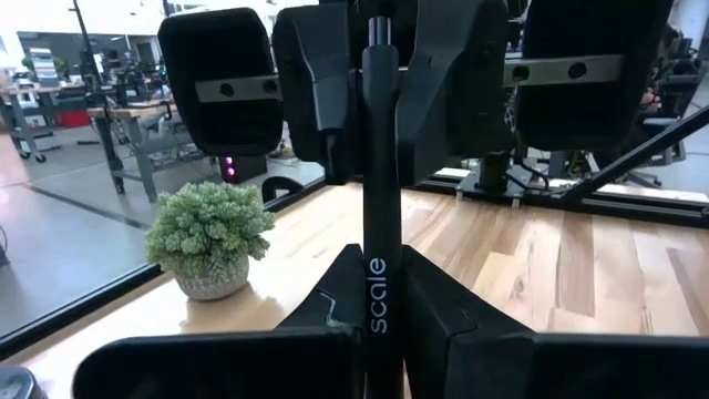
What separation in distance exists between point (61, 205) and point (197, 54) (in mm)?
4202

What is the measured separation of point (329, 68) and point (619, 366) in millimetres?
96

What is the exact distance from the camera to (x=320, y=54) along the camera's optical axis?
0.366 feet

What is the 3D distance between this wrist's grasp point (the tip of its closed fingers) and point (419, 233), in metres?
0.499

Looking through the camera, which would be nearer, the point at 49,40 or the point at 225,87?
the point at 225,87

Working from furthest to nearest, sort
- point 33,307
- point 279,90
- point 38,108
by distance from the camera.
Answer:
point 38,108, point 33,307, point 279,90

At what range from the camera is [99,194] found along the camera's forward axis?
359.5cm

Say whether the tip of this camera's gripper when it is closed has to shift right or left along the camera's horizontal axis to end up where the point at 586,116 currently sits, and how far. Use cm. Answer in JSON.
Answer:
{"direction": "right", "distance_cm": 7.1}

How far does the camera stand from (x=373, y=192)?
0.304 ft

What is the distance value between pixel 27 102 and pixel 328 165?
614.1 centimetres

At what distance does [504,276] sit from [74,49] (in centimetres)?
566.0

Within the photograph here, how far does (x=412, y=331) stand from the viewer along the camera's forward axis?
7.6cm

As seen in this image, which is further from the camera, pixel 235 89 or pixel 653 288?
pixel 653 288

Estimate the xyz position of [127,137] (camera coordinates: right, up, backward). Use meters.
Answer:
(-2.209, 0.621, -3.434)

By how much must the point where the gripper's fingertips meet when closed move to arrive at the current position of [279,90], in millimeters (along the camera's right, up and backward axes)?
(-41, 64, -35)

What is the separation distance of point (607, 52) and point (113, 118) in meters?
3.737

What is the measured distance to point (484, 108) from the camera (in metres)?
0.123

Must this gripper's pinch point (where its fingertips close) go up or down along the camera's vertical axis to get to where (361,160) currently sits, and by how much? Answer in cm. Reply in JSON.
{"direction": "up", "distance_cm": 3.0}

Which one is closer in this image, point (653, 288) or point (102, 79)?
point (653, 288)

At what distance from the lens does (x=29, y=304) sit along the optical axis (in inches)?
77.51

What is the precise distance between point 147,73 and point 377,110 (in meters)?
4.237

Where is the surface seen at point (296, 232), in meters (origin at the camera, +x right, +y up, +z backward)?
(-0.106, -0.052, -0.629)

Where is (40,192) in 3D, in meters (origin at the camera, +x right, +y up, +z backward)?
(-3.305, 0.104, -3.707)

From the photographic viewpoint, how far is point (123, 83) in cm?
325.5

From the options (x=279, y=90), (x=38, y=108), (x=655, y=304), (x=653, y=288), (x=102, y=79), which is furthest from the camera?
(x=38, y=108)

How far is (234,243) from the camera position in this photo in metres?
0.403

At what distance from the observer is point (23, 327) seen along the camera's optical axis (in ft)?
1.319
